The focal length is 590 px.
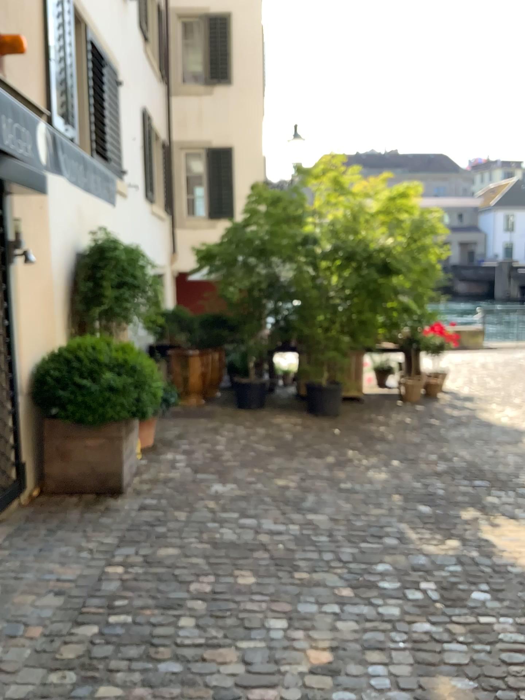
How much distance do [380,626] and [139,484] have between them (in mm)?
2427

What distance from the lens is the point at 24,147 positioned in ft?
7.43

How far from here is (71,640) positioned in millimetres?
2430

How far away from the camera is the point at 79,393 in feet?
13.8

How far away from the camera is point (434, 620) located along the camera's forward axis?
267 cm

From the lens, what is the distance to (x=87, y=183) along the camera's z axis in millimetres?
3146

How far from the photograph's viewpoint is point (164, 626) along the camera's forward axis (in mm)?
2549

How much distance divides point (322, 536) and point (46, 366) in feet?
7.39

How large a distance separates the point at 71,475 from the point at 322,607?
2297mm

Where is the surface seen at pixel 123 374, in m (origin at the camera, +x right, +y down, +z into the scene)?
(-1.03, 0.19, 4.32)

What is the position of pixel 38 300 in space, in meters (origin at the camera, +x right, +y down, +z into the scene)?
(-1.64, -0.34, 4.29)

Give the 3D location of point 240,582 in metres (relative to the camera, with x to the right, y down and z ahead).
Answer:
(-0.12, 1.18, 2.97)

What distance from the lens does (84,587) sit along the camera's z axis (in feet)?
9.39

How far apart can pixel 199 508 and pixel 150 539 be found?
0.59m

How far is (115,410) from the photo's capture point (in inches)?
167

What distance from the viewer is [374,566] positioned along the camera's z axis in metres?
3.21

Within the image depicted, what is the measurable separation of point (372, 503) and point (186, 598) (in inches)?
72.1

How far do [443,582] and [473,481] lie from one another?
1933 mm
